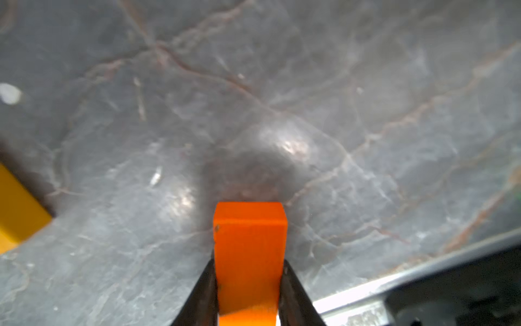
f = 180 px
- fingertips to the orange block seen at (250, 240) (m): 0.032
